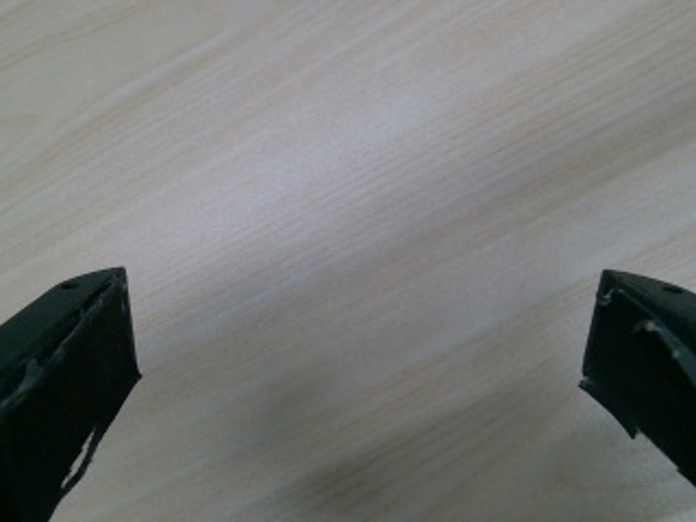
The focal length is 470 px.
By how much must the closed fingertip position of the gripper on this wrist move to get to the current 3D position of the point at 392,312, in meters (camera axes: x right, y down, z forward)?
(0.010, 0.006, 0.010)

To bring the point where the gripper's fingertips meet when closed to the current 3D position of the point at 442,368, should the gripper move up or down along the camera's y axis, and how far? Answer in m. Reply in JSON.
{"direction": "down", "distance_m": 0.019}

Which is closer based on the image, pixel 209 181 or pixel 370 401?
pixel 370 401

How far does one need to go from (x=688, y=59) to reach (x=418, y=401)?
0.115 m

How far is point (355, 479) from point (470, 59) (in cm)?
11.9

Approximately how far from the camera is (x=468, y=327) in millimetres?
121

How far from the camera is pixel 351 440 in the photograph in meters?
0.118

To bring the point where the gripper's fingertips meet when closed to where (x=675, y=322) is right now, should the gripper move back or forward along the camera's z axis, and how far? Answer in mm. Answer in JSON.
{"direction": "back", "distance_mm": 42}

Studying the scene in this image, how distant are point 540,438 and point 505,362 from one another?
0.018 metres

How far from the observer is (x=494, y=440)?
0.372 feet

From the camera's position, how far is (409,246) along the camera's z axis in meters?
0.128

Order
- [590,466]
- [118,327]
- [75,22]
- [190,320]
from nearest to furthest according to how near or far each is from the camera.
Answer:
[118,327] < [590,466] < [190,320] < [75,22]

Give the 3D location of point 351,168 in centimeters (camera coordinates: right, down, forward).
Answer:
(0.1, -2.7, 13.6)

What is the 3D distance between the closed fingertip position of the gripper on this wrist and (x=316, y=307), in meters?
0.018

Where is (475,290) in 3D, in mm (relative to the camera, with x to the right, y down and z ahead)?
(32, 7, 123)

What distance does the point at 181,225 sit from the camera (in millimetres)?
139

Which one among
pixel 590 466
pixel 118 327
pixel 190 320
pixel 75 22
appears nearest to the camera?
pixel 118 327

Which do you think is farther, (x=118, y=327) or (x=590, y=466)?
(x=590, y=466)

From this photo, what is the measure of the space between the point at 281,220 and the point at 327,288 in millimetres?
24

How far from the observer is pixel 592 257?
12.1cm

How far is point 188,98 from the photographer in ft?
0.494

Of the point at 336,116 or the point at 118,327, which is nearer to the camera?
the point at 118,327

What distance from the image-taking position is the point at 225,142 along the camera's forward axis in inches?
5.68

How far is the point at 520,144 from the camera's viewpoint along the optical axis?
13.1 centimetres

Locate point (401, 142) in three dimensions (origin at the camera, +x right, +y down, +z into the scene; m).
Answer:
(0.015, -0.034, 0.136)

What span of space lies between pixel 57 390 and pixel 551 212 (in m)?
0.116

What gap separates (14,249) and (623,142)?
0.183 m
